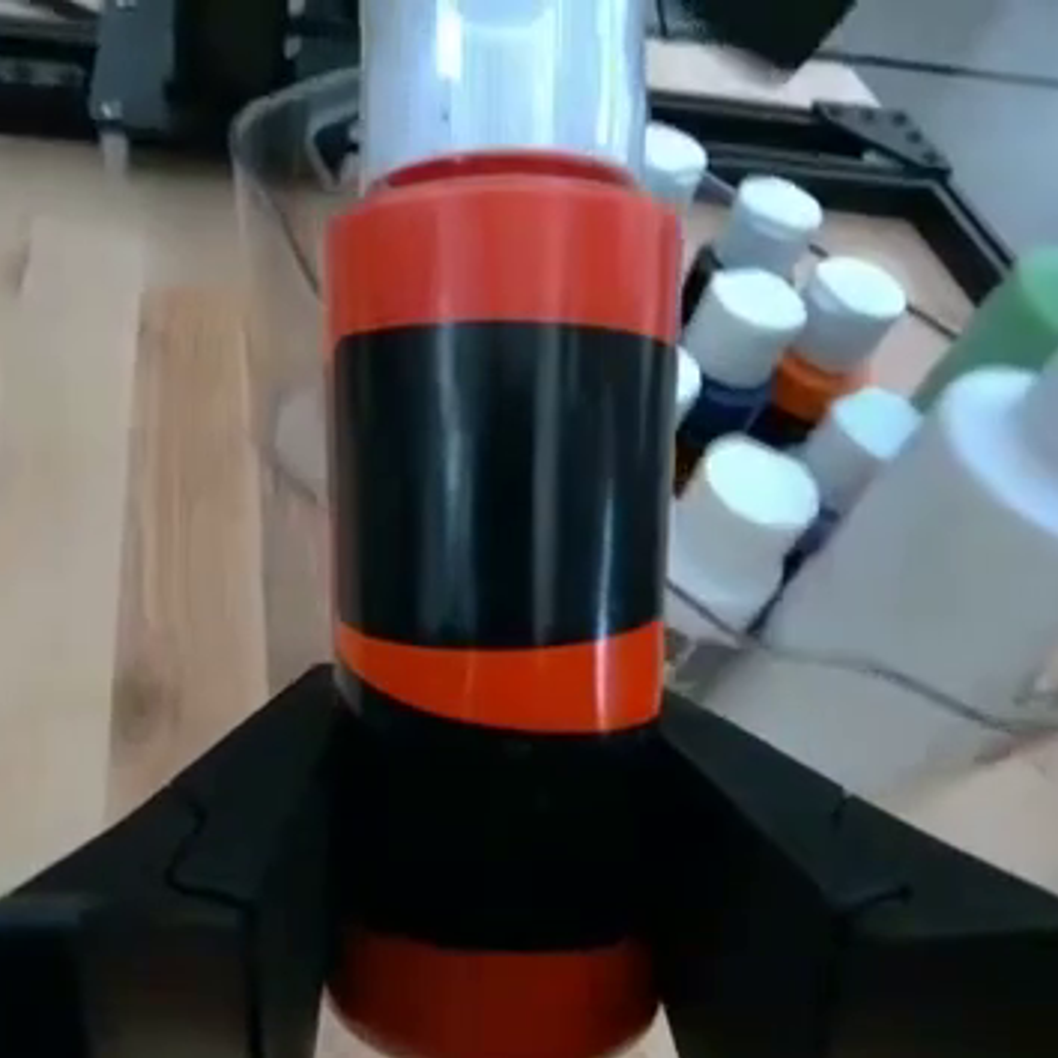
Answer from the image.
Quick question, how long is the white cap seen at (751, 315), in centimetres?
Answer: 3.5 centimeters end to end.
